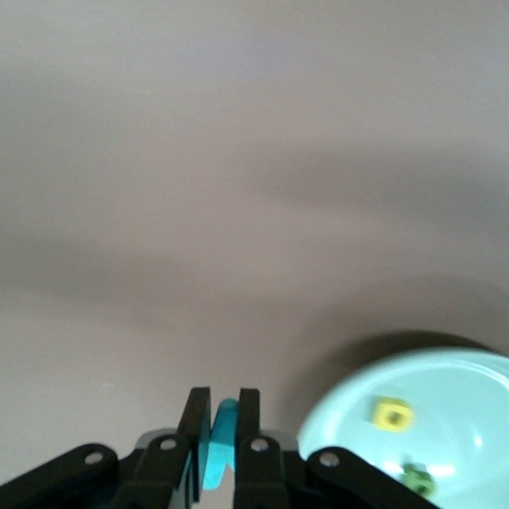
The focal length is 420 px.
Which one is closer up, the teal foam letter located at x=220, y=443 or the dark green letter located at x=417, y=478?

the teal foam letter

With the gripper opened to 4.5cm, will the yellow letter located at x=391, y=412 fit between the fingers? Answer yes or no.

yes

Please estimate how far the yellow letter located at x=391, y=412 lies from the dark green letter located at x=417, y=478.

approximately 6.7cm

